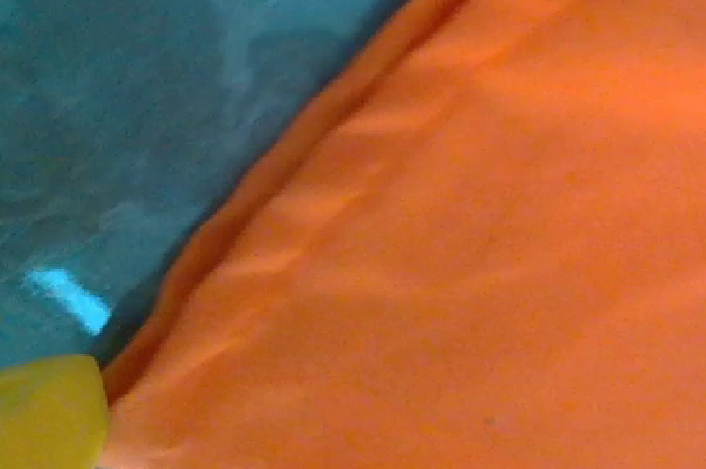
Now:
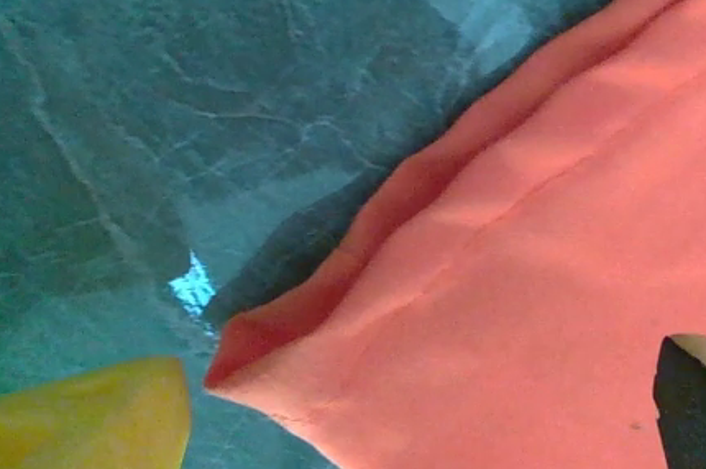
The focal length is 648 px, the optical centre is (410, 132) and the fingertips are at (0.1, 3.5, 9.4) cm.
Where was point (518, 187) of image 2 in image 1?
[302, 234]
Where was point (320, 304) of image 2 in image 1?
[138, 365]
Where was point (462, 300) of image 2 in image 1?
[276, 339]
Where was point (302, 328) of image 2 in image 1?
[123, 389]
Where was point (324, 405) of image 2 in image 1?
[161, 454]
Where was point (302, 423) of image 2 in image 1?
out of view
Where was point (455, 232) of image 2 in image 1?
[253, 281]
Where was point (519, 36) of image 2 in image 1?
[281, 106]
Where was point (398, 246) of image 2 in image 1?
[201, 303]
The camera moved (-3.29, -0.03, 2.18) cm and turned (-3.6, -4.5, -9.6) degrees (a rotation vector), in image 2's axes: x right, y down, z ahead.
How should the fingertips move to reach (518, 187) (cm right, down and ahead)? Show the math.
Match in image 1: (302, 234)
Lens distortion: small
With the camera's turn undone = (302, 234) rotated by (3.6, 4.5, 9.6) degrees = (342, 177)
Disparity in x = 342 - 518 = -176 px
Pixels from centre = 342 - 410 = -68 px
Depth = (focal length * move right - pixels from centre * move ahead) / disparity = (648 * (-3.29) - (-68) * 2.18) / (-176) = (-2131.92 - (-148.24)) / (-176) = -1983.68 / (-176) = 11.3 cm
Right of the camera = (x - centre x) * depth / focal length = (518 - 410) * 11.3 / 648 = 1.9 cm
Down from the camera = (y - centre y) * depth / focal length = (187 - 132) * 11.3 / 648 = 1.0 cm
Offset = (right, down, depth) - fingertips = (1.9, 1.0, 11.3) - (0.1, 3.5, 9.4) = (1.8, -2.5, 1.9) cm
Would closing now pinch that exact spot? no
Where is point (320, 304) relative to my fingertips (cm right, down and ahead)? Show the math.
Match in image 1: (138, 365)
Lens distortion: small
With the camera's turn undone = (138, 365) rotated by (3.6, 4.5, 9.6) degrees = (170, 272)
Disparity in x = 170 - 320 = -150 px
Pixels from centre = 170 - 410 = -240 px
Depth = (focal length * move right - pixels from centre * move ahead) / disparity = (648 * (-3.29) - (-240) * 2.18) / (-150) = (-2131.92 - (-523.2)) / (-150) = -1608.72 / (-150) = 10.7 cm
Right of the camera = (x - centre x) * depth / focal length = (320 - 410) * 10.7 / 648 = -1.5 cm
Down from the camera = (y - centre y) * depth / focal length = (304 - 132) * 10.7 / 648 = 2.8 cm
Offset = (right, down, depth) - fingertips = (-1.5, 2.8, 10.7) - (0.1, 3.5, 9.4) = (-1.6, -0.7, 1.3) cm
Would closing now pinch that exact spot? maybe
